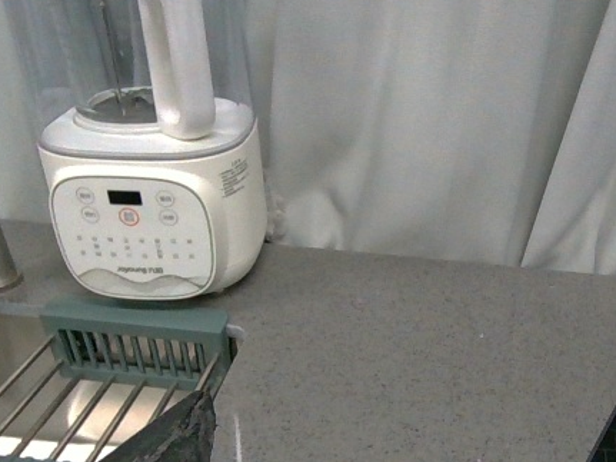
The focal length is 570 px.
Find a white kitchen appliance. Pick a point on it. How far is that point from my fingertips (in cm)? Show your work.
Where the fingertips would meet: at (450, 410), depth ≈ 10.2 cm
White kitchen appliance: at (156, 192), depth ≈ 51.8 cm
Forward = object depth - fingertip depth = 51.8 - 10.2 = 41.6 cm
Right of the fingertips ≈ -22.6 cm
Down from the fingertips ≈ -12.3 cm
Straight-line distance = sqrt(forward^2 + right^2 + down^2) = sqrt(41.6^2 + (-22.6)^2 + (-12.3)^2) = 48.9 cm
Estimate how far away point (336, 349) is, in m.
0.564
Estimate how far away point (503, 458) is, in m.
0.462
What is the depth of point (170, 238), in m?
0.547
